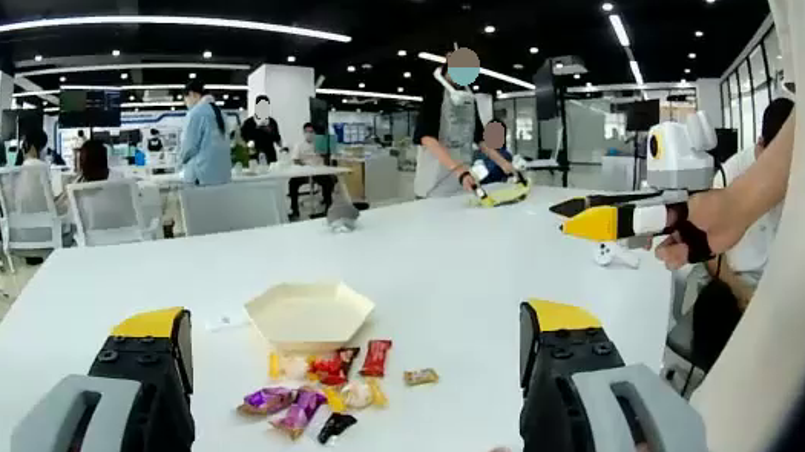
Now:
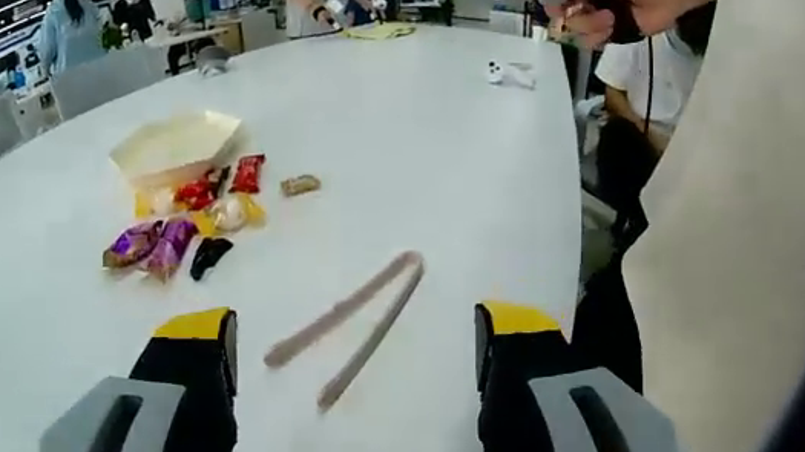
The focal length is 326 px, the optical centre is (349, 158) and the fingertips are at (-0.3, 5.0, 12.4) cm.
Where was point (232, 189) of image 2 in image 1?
[361, 371]
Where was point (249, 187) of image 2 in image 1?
[376, 372]
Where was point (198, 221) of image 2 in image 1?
[329, 396]
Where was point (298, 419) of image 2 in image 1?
out of view
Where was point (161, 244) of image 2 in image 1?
[294, 409]
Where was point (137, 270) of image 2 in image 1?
[267, 421]
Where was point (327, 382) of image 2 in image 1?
out of view
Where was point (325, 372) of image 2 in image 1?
out of view
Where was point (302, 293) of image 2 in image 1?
out of view
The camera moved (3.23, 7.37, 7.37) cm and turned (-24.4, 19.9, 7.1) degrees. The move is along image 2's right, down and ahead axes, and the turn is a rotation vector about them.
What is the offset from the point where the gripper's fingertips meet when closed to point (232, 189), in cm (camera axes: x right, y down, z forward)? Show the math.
Same point in image 1: (361, 371)
Lens distortion: too large to triangulate
Estimated depth ~ 34.7 cm
Right of the camera ~ -13.0 cm
Down from the camera ~ 3.4 cm
From the fingertips = (right, down, depth) - fingertips = (-13.0, 3.4, 34.7) - (-0.3, 5.0, 12.4) = (-12.7, -1.6, 22.3) cm
Would the fingertips close on that exact spot? no
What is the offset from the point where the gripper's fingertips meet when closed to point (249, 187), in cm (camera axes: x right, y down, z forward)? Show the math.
Same point in image 1: (376, 372)
Lens distortion: too large to triangulate
Estimated depth ~ 35.3 cm
Right of the camera ~ -11.2 cm
Down from the camera ~ 3.3 cm
From the fingertips = (right, down, depth) - fingertips = (-11.2, 3.3, 35.3) - (-0.3, 5.0, 12.4) = (-10.9, -1.7, 22.9) cm
Would the fingertips close on that exact spot? no
